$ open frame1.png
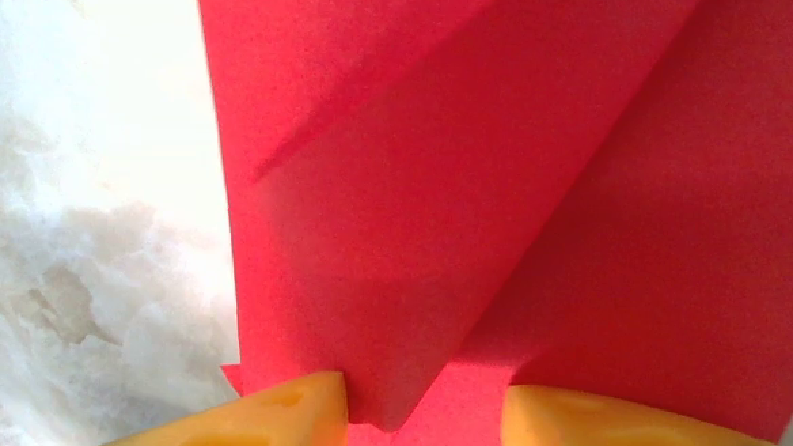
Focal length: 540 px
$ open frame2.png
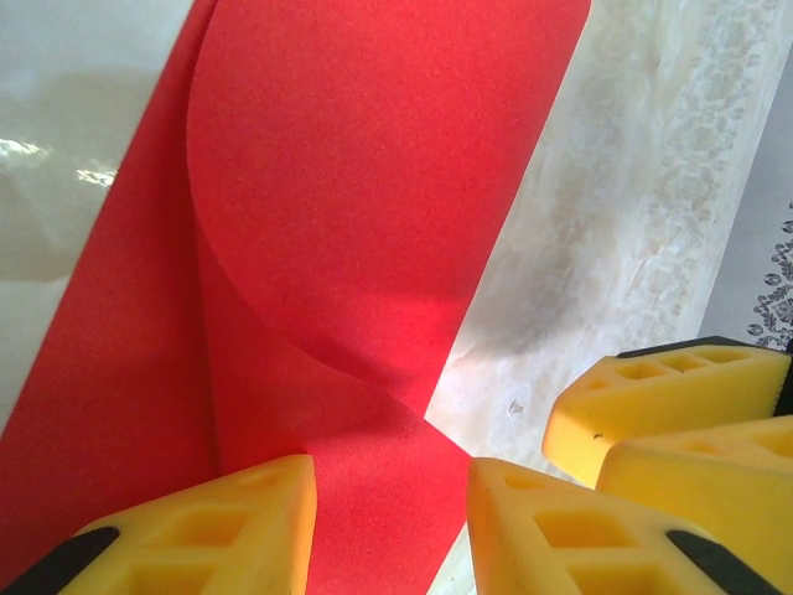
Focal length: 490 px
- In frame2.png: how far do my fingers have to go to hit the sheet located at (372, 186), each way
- 0.2 in to the left, 2.0 in up and 1.1 in forward to get there.
